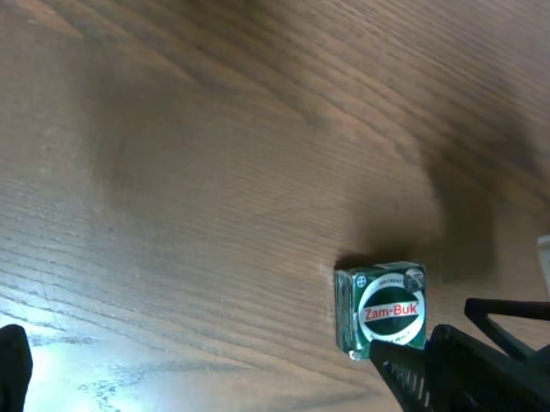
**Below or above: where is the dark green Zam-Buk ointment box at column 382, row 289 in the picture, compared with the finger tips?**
The dark green Zam-Buk ointment box at column 382, row 289 appears above the finger tips in the picture.

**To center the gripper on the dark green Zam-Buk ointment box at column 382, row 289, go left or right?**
For the dark green Zam-Buk ointment box at column 382, row 289, it's right.

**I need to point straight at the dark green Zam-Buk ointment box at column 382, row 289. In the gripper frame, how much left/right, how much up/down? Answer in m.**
Aligning the claw with the dark green Zam-Buk ointment box at column 382, row 289 in the tool frame takes 0.112 meters right and 0.110 meters down.

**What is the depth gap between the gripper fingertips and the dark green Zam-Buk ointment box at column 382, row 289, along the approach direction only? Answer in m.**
The dark green Zam-Buk ointment box at column 382, row 289: 0.163 meters.

